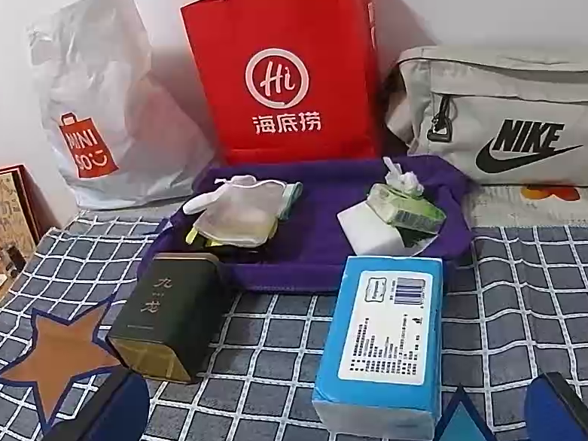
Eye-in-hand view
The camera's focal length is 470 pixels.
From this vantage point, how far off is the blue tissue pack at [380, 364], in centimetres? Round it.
34 centimetres.
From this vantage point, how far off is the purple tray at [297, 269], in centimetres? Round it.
46 centimetres.
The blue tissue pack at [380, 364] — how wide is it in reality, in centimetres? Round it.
9 centimetres.
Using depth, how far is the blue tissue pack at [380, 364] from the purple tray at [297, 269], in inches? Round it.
6 inches.
